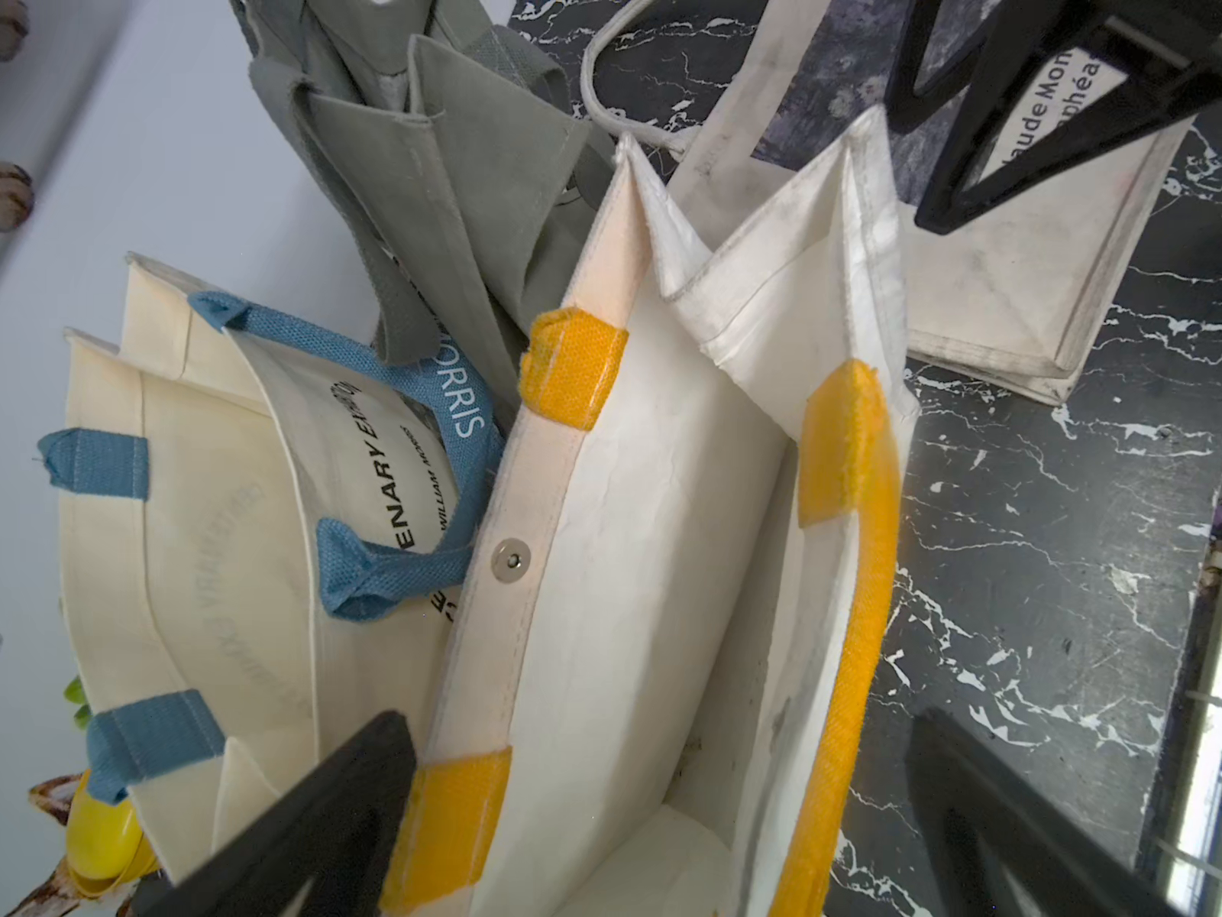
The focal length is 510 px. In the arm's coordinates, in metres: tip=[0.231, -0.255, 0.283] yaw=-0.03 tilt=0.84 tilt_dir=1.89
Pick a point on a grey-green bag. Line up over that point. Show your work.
Grey-green bag: pixel (443, 215)
Spot straight below the gripper: (810, 654)
Gap right in the picture ≈ -0.105 m
Gap up in the picture ≈ 0.164 m
Picture right, in the arm's axes = (cos(yaw), sin(yaw)) = (cos(-0.03), sin(-0.03)) = (1.000, -0.030)
Picture up, in the arm's axes = (-sin(yaw), cos(yaw)) = (0.030, 1.000)
Move = gap right × picture right + gap up × picture up = -0.105 × (1.000, -0.030) + 0.164 × (0.030, 1.000) = (-0.100, 0.167) m
New position = tip + move = (0.231, -0.255) + (-0.100, 0.167) = (0.131, -0.088) m
Length of the move = √((-0.100)² + 0.167²) = 0.195 m
Lined up already (within 0.02 m)? 0.195 ≥ 0.02, so no
